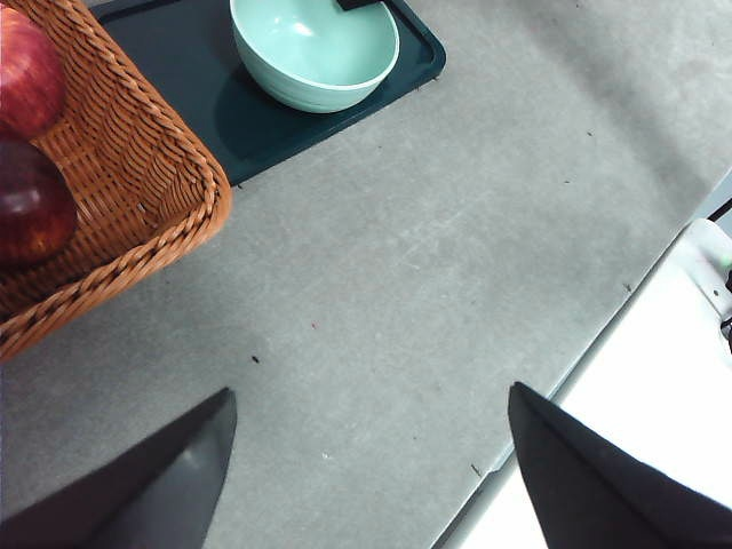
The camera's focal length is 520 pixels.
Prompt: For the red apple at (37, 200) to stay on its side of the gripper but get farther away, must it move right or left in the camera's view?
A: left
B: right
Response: A

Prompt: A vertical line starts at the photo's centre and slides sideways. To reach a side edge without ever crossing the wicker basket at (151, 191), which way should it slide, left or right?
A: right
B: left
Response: A

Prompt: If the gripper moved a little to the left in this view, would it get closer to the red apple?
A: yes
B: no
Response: A

